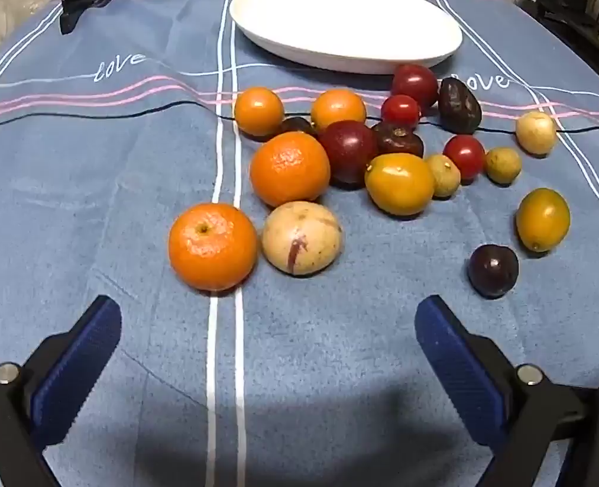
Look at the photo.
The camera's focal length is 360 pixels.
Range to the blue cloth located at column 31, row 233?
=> 7.5 inches
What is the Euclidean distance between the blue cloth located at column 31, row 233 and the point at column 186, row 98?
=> 6.1 inches
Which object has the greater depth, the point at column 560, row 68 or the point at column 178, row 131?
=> the point at column 560, row 68
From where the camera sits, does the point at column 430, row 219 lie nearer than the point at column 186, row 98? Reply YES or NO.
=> YES
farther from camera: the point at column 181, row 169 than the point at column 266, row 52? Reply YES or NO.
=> NO
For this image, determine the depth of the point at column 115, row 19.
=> 14.7 inches
